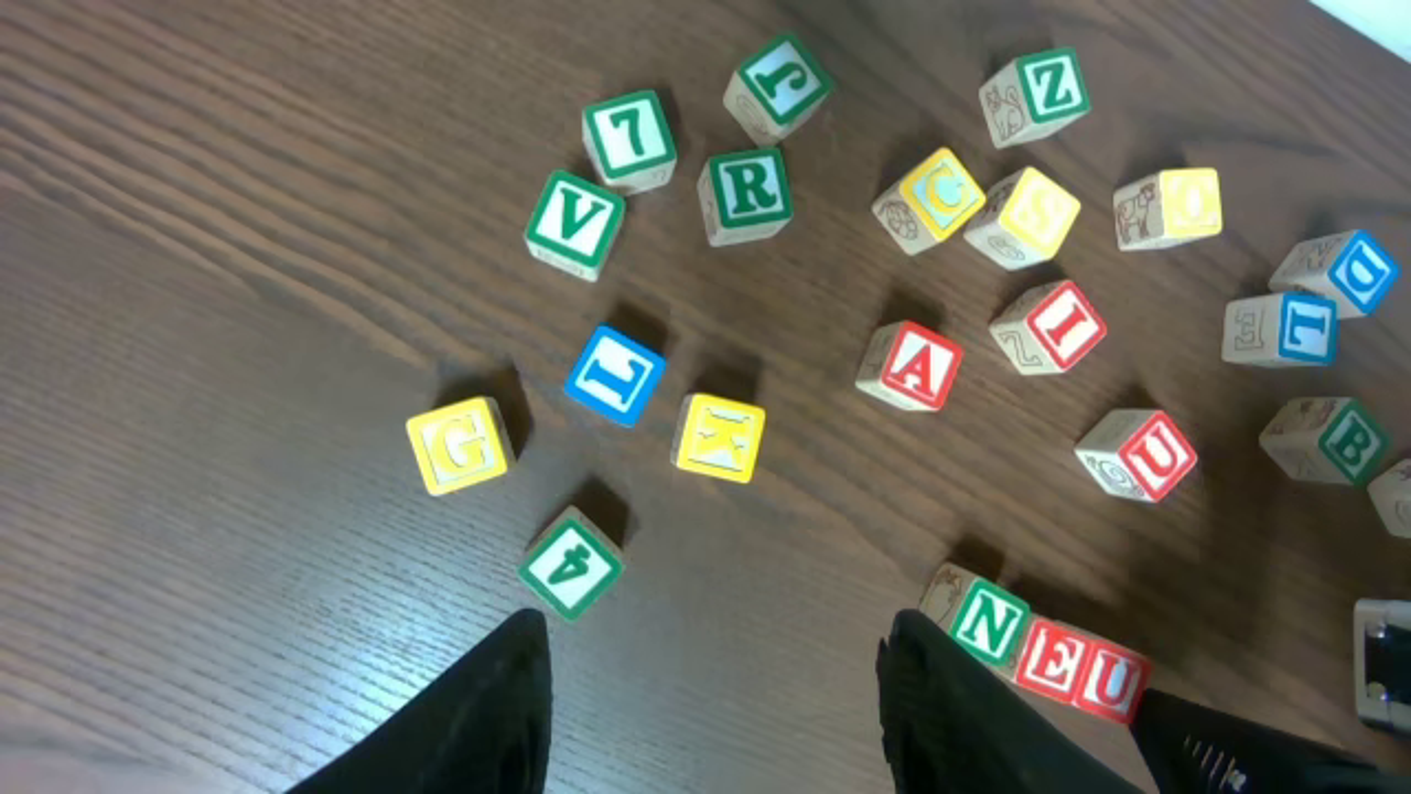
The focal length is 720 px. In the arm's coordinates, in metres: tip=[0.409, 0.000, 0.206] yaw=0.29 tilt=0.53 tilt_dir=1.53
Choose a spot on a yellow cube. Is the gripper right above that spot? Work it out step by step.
Yellow cube: pixel (457, 433)
Where the gripper would land: (615, 496)
Offset right in the picture ~ -0.060 m
Offset up in the picture ~ 0.027 m
Picture right, in the arm's axes = (cos(yaw), sin(yaw)) = (cos(0.29), sin(0.29)) = (0.958, 0.286)
Picture up, in the arm's axes = (-sin(yaw), cos(yaw)) = (-0.286, 0.958)
Move = offset right * picture right + offset up * picture up = -0.060 * (0.958, 0.286) + 0.027 * (-0.286, 0.958) = (-0.065, 0.009) m
New position = tip + move = (0.409, 0.000) + (-0.065, 0.009) = (0.344, 0.009) m
Length of the move = sqrt((-0.065)**2 + 0.009**2) = 0.066 m
Lined up (within 0.02 m)? 0.066 >= 0.02, so no
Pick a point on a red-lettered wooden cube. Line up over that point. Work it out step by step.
Red-lettered wooden cube: pixel (909, 367)
Where the gripper would land: (615, 496)
Offset right in the picture ~ 0.117 m
Offset up in the picture ~ 0.055 m
Picture right, in the arm's axes = (cos(yaw), sin(yaw)) = (cos(0.29), sin(0.29)) = (0.958, 0.286)
Picture up, in the arm's axes = (-sin(yaw), cos(yaw)) = (-0.286, 0.958)
Move = offset right * picture right + offset up * picture up = 0.117 * (0.958, 0.286) + 0.055 * (-0.286, 0.958) = (0.096, 0.086) m
New position = tip + move = (0.409, 0.000) + (0.096, 0.086) = (0.505, 0.086) m
Length of the move = sqrt(0.096**2 + 0.086**2) = 0.129 m
Lined up already (within 0.02 m)? 0.129 >= 0.02, so no
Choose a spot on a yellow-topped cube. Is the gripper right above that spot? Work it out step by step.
Yellow-topped cube: pixel (929, 206)
Where the gripper would land: (615, 496)
Offset right in the picture ~ 0.125 m
Offset up in the picture ~ 0.121 m
Picture right, in the arm's axes = (cos(yaw), sin(yaw)) = (cos(0.29), sin(0.29)) = (0.958, 0.286)
Picture up, in the arm's axes = (-sin(yaw), cos(yaw)) = (-0.286, 0.958)
Move = offset right * picture right + offset up * picture up = 0.125 * (0.958, 0.286) + 0.121 * (-0.286, 0.958) = (0.085, 0.152) m
New position = tip + move = (0.409, 0.000) + (0.085, 0.152) = (0.494, 0.152) m
Length of the move = sqrt(0.085**2 + 0.152**2) = 0.174 m
Lined up (within 0.02 m)? 0.174 >= 0.02, so no
